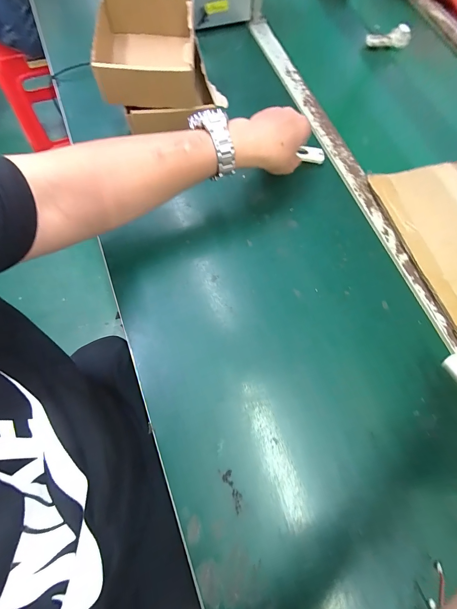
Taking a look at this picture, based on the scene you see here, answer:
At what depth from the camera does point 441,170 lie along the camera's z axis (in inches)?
18.11

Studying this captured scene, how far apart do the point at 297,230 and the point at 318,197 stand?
0.231ft

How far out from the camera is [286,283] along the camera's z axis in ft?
1.274

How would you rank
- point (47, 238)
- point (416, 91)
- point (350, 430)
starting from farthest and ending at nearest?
point (416, 91) > point (350, 430) > point (47, 238)

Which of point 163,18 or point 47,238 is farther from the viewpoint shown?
point 163,18

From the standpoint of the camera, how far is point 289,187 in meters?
0.435

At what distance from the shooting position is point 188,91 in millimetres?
385

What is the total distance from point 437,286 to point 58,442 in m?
0.515

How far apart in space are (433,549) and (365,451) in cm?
11.0

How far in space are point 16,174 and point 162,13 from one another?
15.54 inches

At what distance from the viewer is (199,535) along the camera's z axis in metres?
0.287

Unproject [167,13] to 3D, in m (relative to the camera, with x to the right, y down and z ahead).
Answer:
(-0.096, -0.459, 0.426)

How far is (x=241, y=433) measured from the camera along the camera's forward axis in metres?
0.322

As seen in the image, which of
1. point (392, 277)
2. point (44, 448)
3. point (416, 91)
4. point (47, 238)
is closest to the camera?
point (44, 448)

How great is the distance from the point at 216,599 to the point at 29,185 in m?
0.447

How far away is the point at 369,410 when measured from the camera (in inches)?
13.68

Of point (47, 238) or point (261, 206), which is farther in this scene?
point (261, 206)

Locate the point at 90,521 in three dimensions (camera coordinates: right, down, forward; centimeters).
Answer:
(-13.9, 21.9, 27.2)

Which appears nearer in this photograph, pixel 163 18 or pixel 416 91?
pixel 163 18

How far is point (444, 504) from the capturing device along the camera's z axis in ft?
1.013

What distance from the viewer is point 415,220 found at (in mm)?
429

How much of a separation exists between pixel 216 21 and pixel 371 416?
768 millimetres

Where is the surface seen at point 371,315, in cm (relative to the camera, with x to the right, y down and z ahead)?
(19.9, 1.5, 37.6)
